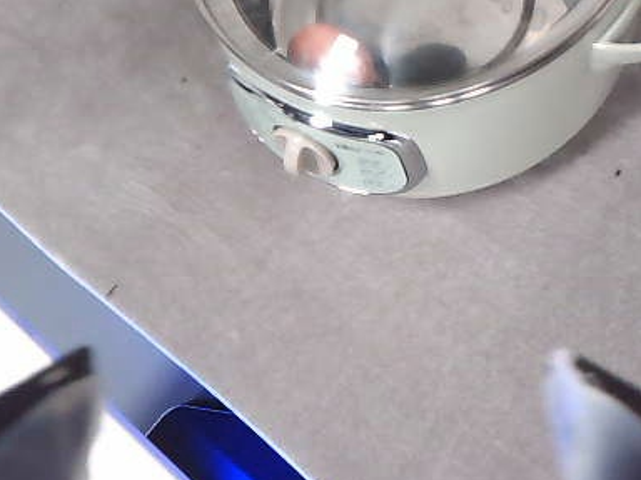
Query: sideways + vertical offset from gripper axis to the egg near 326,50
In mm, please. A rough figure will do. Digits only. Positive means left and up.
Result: [-2, 3]
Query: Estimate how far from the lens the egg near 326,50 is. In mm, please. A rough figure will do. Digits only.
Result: 460
